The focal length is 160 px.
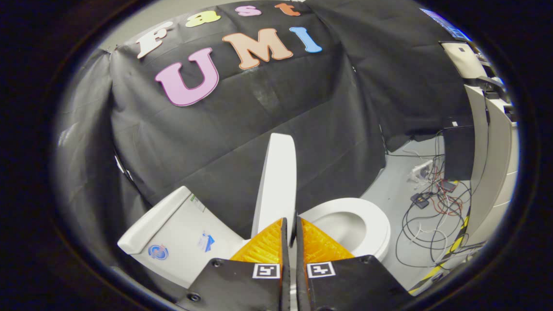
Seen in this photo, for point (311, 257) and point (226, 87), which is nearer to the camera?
point (311, 257)

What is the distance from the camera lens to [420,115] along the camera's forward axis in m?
0.797

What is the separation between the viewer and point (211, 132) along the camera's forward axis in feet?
2.155

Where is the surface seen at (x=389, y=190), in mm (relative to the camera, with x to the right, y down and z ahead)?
(697, 248, 785)

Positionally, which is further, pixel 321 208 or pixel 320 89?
pixel 320 89

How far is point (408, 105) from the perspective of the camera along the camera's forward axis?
2.675 feet

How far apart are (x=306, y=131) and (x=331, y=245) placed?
764mm

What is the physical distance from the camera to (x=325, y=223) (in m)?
0.453

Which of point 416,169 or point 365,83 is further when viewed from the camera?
point 365,83

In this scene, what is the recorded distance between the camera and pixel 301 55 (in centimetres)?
74.9

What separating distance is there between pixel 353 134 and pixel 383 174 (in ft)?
1.432

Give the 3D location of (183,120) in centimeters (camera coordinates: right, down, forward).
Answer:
(-41.8, -17.8, 60.8)

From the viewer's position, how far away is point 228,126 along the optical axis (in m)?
0.680

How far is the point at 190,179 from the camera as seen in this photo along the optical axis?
62.6 centimetres

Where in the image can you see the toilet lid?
(277, 181)

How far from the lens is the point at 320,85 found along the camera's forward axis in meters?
0.814

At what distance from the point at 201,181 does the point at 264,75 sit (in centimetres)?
65.1

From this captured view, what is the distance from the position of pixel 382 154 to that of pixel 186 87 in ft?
4.424
